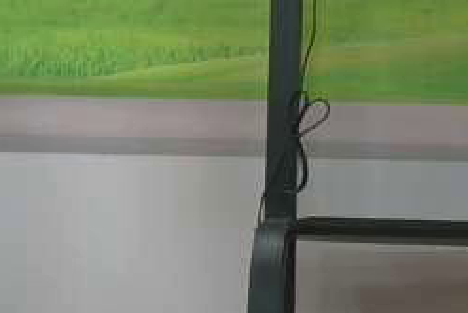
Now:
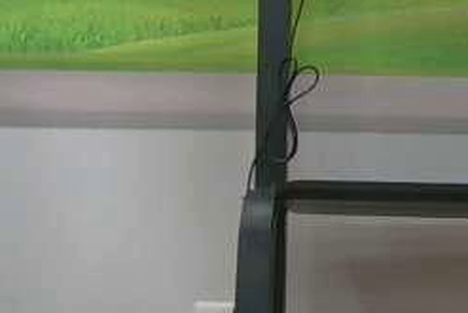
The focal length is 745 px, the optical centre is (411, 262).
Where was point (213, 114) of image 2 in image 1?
[223, 141]
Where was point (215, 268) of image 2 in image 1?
[223, 293]
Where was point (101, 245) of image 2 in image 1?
[110, 269]
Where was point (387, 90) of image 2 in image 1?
[395, 117]
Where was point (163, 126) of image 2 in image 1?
[173, 151]
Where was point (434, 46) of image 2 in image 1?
[442, 74]
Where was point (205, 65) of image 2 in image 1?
[215, 92]
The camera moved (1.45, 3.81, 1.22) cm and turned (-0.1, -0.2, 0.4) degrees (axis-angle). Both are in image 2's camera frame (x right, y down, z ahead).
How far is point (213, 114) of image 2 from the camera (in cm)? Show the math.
Match in image 1: (223, 141)
Lens distortion: small
Without the rotation = (223, 141) rotated by (0.1, 0.2, -0.4) degrees = (225, 141)
Disparity in y = 141 - 114 = 27 px
Pixels from centre = 141 - 262 = -121 px
Depth = (focal length * move down - pixels from centre * move ahead) / disparity = (745 * 3.81 - (-121) * 1.22) / 27 = (2838.45 - (-147.62)) / 27 = 2986.07 / 27 = 110.6 cm
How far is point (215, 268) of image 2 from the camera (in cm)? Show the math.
Match in image 1: (223, 293)
Lens distortion: small
Without the rotation = (223, 293) rotated by (0.1, 0.2, -0.4) degrees = (226, 293)
Disparity in y = 293 - 268 = 25 px
Pixels from centre = 293 - 262 = 31 px
Depth = (focal length * move down - pixels from centre * move ahead) / disparity = (745 * 3.81 - 31 * 1.22) / 25 = (2838.45 - 37.82) / 25 = 2800.63 / 25 = 112.0 cm
